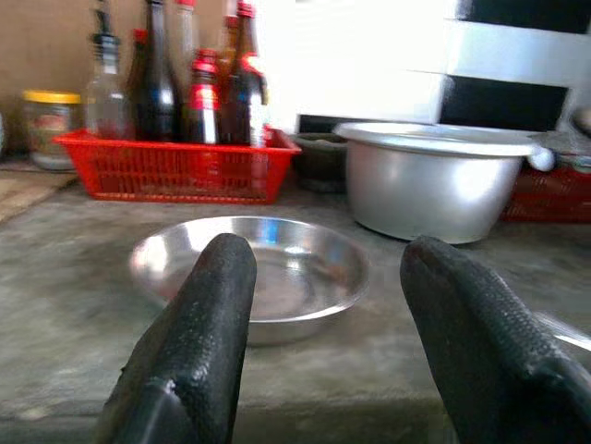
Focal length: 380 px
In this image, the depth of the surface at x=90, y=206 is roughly 0.47 m.
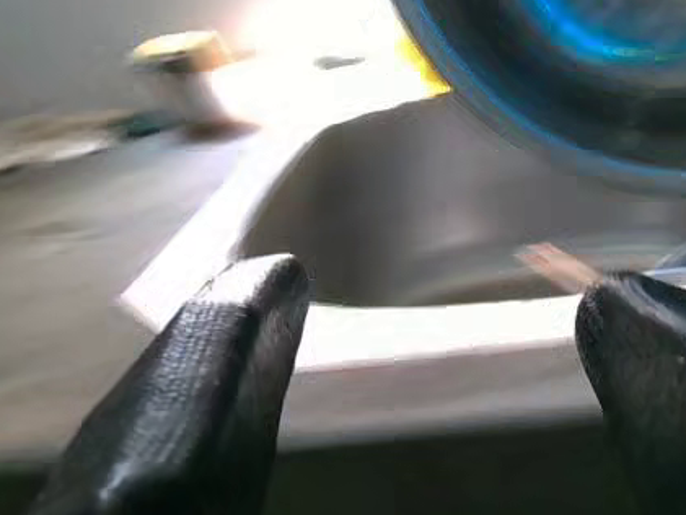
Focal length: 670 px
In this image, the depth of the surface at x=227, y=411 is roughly 0.07 m.
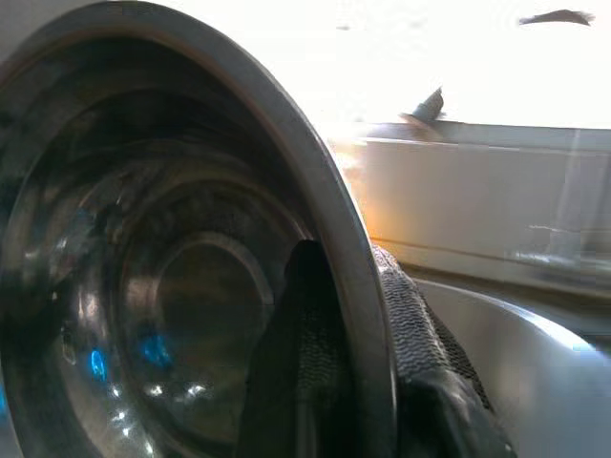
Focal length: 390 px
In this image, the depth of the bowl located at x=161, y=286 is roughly 0.14 m.
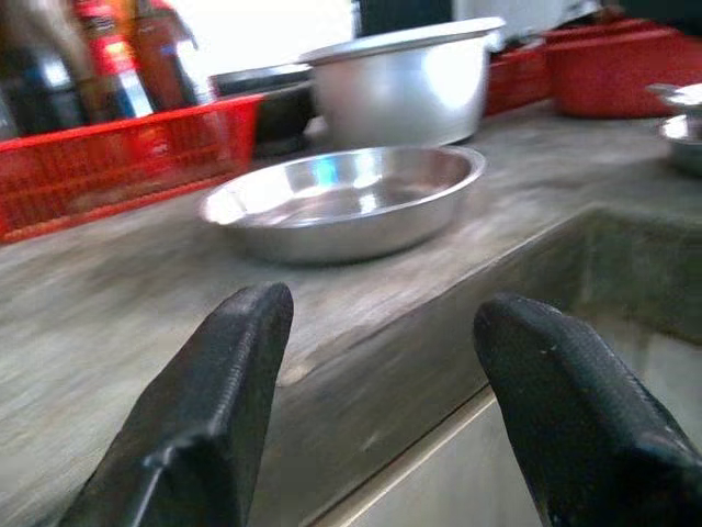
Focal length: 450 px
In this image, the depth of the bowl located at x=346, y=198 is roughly 0.34 m.
